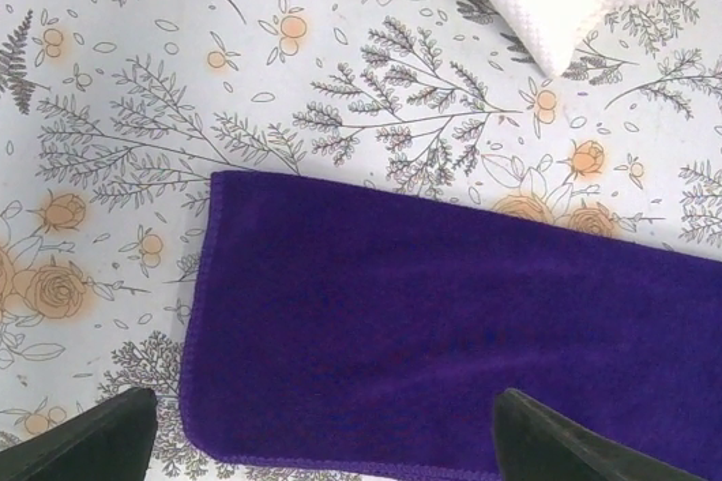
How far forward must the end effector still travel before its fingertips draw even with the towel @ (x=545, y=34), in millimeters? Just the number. 225
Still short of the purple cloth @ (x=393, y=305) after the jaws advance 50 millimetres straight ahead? Yep.
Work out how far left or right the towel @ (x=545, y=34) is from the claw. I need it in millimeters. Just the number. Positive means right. 110
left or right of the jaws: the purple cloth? right
